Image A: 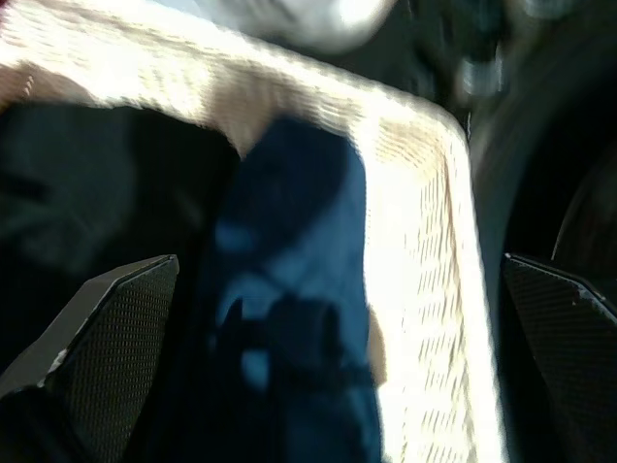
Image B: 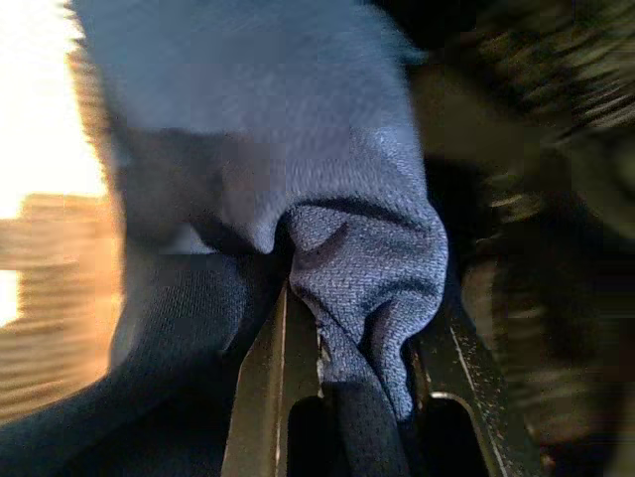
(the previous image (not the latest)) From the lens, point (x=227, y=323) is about 24.2 centimetres away.
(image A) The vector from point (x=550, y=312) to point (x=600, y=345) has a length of 1.4 centimetres.
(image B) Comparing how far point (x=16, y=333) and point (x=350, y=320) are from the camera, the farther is point (x=16, y=333).
